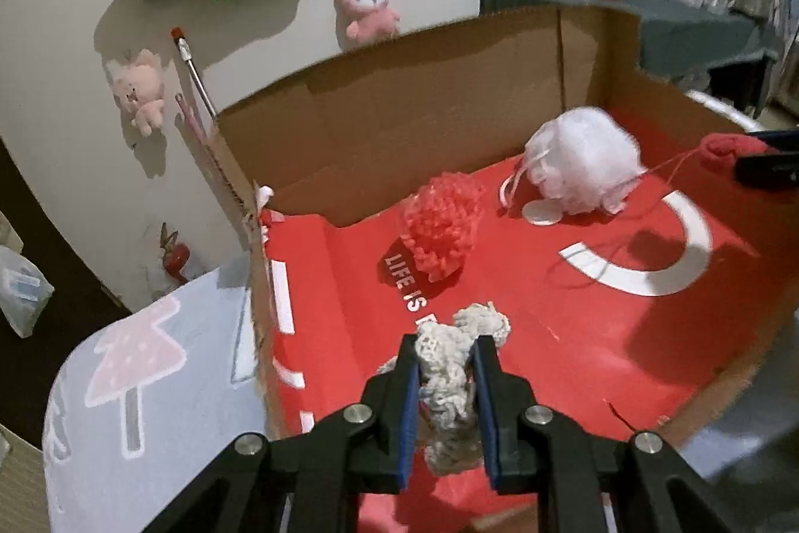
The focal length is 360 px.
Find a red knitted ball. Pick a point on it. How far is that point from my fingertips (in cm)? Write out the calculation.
Where the fingertips would meet: at (445, 348), depth ~ 13.1 cm
Red knitted ball: at (440, 216), depth ~ 21.1 cm
Ahead = object depth - fingertip depth = 21.1 - 13.1 = 8.0 cm
Right of the fingertips ~ -0.3 cm
Down from the fingertips ~ -5.7 cm
Straight-line distance = sqrt(ahead**2 + right**2 + down**2) = sqrt(8.0**2 + (-0.3)**2 + (-5.7)**2) = 9.8 cm
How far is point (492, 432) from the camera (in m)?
0.07
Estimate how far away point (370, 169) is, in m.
0.28
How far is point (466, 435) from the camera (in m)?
0.10
